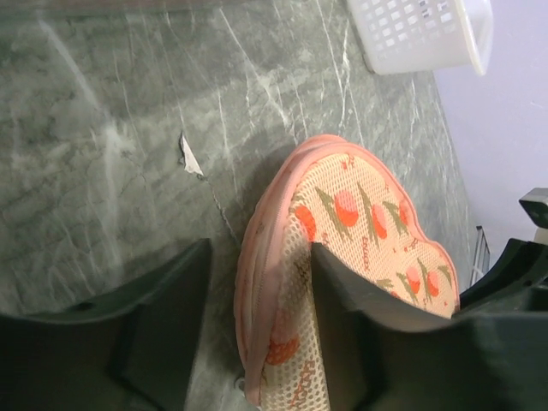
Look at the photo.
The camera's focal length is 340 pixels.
Q1. Of the two, the surface at [526, 237] and the surface at [232, 314], which is closest to the camera?
A1. I'd say the surface at [232, 314].

Q2. I need to know which of the surface at [210, 223] and the surface at [333, 25] is farther from the camera.
A2. It's the surface at [333, 25].

Q3. Please estimate how far the surface at [210, 223] lies from the surface at [232, 314].
A3. My estimate is 5.1 centimetres.

